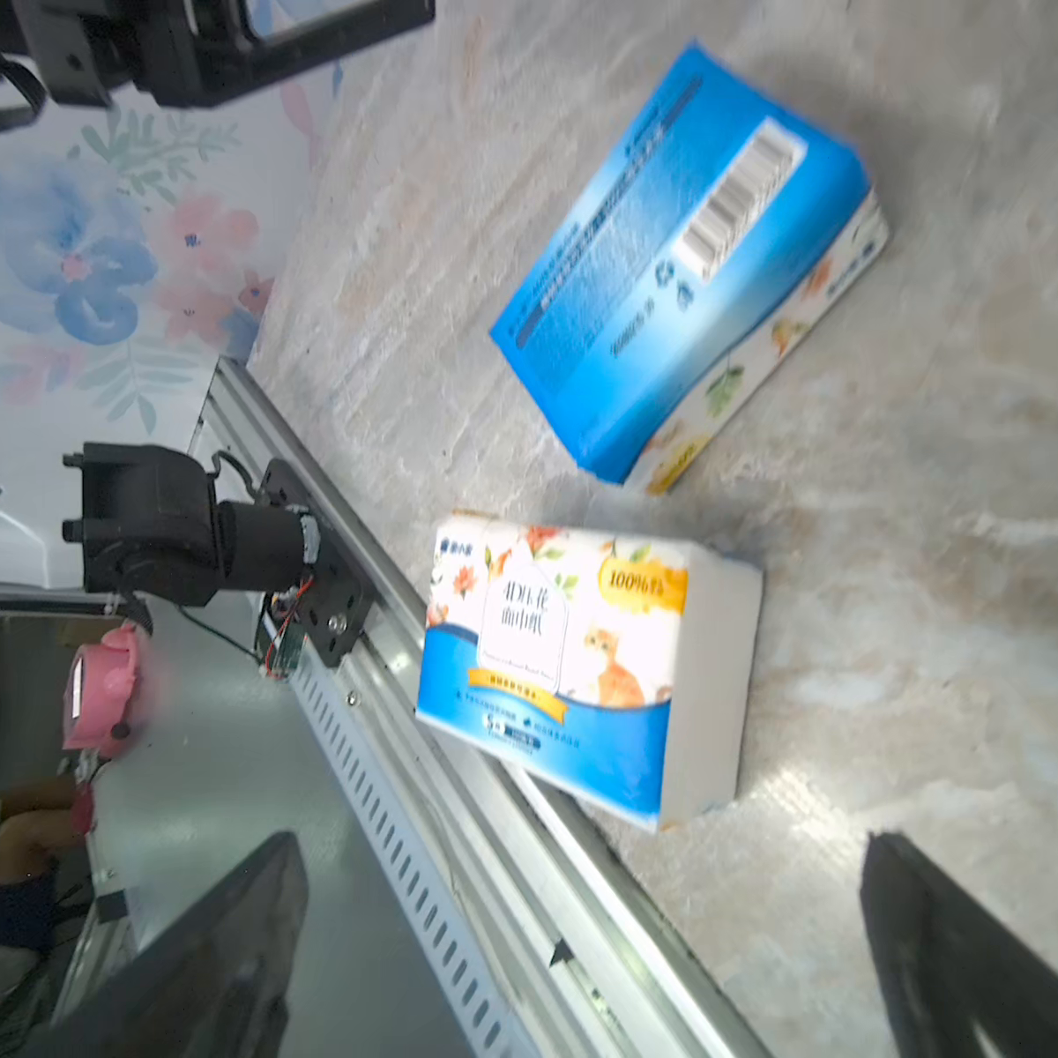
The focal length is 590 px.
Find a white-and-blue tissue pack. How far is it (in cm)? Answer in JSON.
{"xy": [725, 226], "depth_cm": 21.4}
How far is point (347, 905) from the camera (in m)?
0.390
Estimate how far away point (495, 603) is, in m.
0.251
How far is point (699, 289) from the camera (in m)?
0.218
